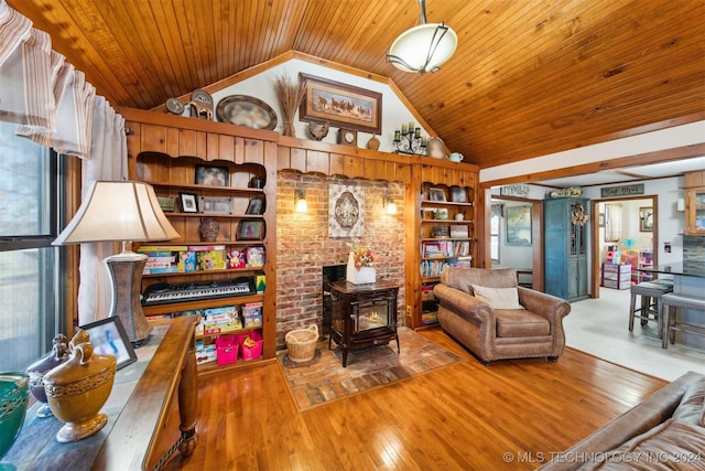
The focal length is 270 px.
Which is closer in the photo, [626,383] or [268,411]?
[268,411]

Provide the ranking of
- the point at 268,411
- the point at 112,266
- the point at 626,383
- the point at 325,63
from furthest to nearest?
the point at 325,63
the point at 626,383
the point at 268,411
the point at 112,266

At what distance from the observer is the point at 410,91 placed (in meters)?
3.60

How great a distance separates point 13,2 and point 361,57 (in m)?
2.83

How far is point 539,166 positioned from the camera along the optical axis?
3.45 meters

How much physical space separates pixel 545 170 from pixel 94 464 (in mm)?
4347

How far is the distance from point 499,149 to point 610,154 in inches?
46.5

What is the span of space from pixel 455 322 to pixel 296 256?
204cm

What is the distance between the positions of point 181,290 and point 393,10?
3.20m

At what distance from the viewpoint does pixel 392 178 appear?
3469mm

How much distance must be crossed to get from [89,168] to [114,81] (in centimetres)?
85

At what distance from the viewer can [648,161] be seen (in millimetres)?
2586

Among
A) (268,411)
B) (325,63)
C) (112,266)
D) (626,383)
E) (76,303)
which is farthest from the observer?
(325,63)

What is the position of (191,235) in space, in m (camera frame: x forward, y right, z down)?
(2.64, -1.60, 0.00)

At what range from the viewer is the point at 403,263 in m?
3.80

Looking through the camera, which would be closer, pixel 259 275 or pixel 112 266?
pixel 112 266

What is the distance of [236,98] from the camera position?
9.17 ft

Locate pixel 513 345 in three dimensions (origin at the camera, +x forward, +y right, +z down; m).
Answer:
(2.71, 1.64, 1.12)

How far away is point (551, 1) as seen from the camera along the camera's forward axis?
213 cm

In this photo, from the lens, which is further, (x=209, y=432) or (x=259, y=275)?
(x=259, y=275)

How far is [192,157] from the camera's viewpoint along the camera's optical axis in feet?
8.18

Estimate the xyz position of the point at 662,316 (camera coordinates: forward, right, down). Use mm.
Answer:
(3203, 3743, 971)

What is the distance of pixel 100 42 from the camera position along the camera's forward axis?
1604 millimetres
